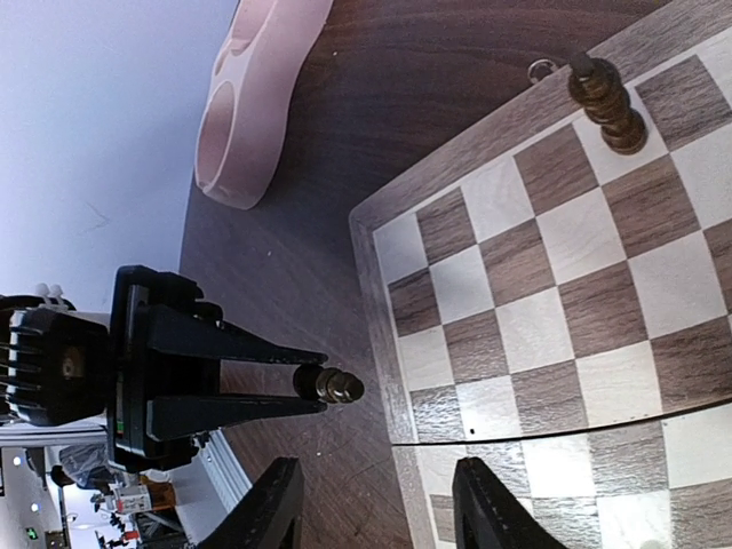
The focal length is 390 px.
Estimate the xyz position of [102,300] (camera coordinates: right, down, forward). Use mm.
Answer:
(-525, 56, 630)

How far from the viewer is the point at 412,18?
9.31 inches

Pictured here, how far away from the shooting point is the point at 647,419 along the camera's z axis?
10.8 cm

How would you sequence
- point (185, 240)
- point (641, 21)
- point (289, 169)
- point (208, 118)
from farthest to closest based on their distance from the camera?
point (185, 240) → point (208, 118) → point (289, 169) → point (641, 21)

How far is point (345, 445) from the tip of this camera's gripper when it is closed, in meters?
0.202

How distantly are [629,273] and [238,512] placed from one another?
0.139m

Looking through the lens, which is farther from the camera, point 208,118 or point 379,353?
point 208,118

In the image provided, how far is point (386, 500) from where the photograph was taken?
0.242 meters

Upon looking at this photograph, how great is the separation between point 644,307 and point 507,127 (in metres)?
0.096

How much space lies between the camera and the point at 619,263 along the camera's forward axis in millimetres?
122

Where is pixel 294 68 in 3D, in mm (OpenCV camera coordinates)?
(-77, -203, 346)

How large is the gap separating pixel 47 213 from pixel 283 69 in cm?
53.0

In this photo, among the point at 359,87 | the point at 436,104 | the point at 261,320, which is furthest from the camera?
the point at 261,320

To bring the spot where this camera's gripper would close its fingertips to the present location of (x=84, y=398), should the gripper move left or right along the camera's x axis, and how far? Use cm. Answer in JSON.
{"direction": "left", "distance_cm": 10.1}

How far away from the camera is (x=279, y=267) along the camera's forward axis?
1.176 feet

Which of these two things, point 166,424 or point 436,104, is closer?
point 166,424

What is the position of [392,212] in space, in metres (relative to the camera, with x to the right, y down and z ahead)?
(0.012, -0.033, 0.212)

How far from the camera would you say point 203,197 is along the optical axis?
1.863 feet

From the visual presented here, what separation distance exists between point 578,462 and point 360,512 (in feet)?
0.648

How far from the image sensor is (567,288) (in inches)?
5.40

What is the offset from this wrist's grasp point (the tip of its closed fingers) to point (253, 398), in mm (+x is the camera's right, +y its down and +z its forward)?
(-52, 0, 62)

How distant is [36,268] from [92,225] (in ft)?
0.464

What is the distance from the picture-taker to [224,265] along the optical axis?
475 millimetres

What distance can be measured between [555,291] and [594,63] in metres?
0.088

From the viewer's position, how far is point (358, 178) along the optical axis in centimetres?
27.5

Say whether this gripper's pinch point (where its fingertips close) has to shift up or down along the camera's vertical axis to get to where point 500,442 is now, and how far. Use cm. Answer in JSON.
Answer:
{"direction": "down", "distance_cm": 2.1}
